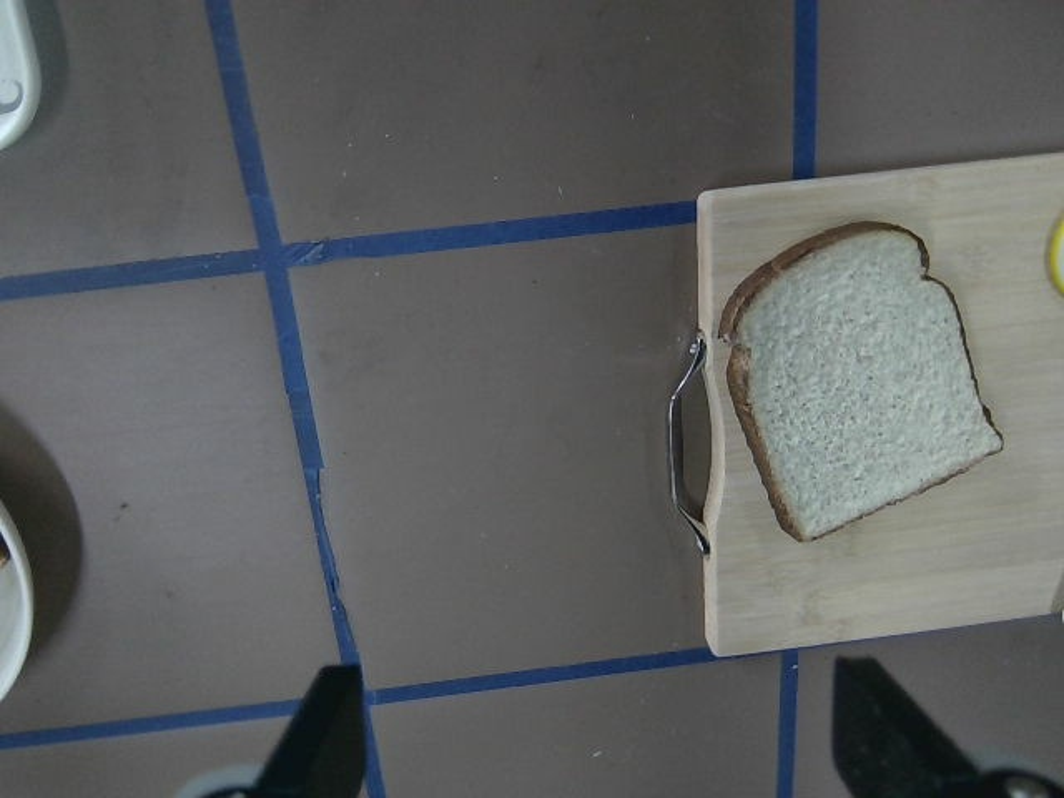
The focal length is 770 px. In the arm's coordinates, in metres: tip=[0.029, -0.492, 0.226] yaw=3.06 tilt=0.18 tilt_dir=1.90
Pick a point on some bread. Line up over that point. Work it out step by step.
Bread: pixel (852, 378)
Going straight down, the gripper lands at: (527, 398)
Error right in the image ≈ 0.146 m
Error up in the image ≈ 0.010 m
Image right, in the arm's axes = (cos(yaw), sin(yaw)) = (cos(3.06), sin(3.06)) = (-0.997, 0.082)
Image up, in the arm's axes = (-sin(yaw), cos(yaw)) = (-0.082, -0.997)
Move = error right × image right + error up × image up = 0.146 × (-0.997, 0.082) + 0.010 × (-0.082, -0.997) = (-0.146, 0.002) m
Goal = tip + move = (0.029, -0.492) + (-0.146, 0.002) = (-0.117, -0.490) m
Distance to move = √((-0.146)² + 0.002²) = 0.146 m
Lined up before the move (within 0.02 m)? 0.146 ≥ 0.02, so no
